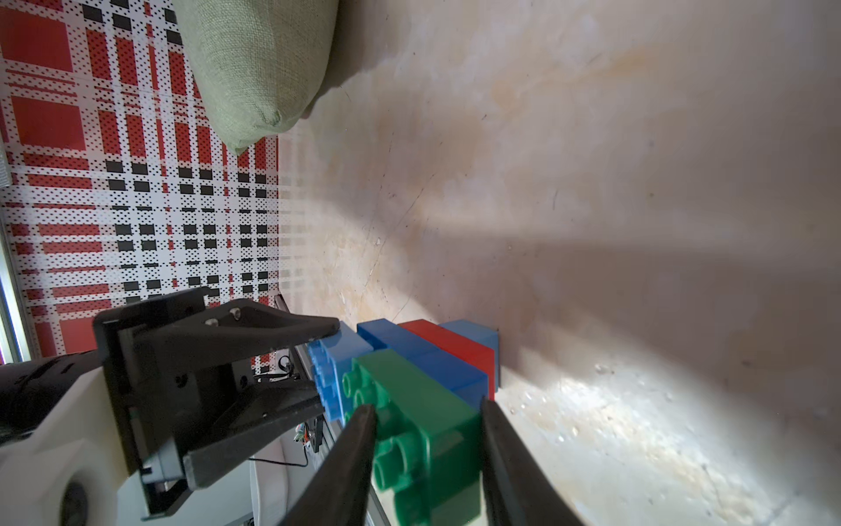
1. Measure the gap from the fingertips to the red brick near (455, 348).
About 48 millimeters from the red brick near (455, 348).
